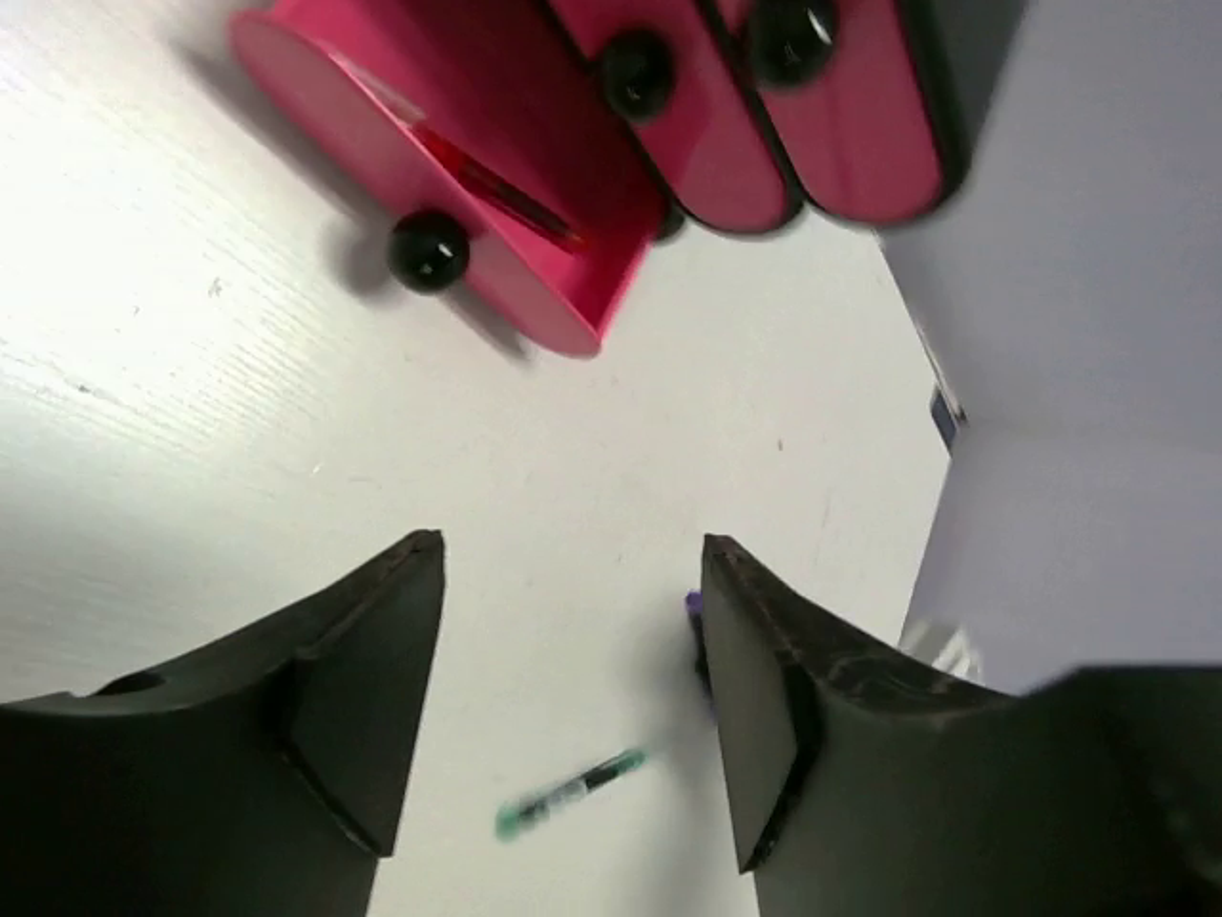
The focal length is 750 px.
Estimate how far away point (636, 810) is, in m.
0.481
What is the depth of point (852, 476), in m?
0.666
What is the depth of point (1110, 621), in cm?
75.5
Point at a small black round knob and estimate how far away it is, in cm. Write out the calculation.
Pixel: (430, 247)
Endpoints: (428, 211), (428, 293)
Apparent size = 293 - 211 = 82 px
Real size ≈ 2.9 cm
Distance from the camera = focal length · real size / apparent size = 750 · 2.9 / 82 = 26.5 cm
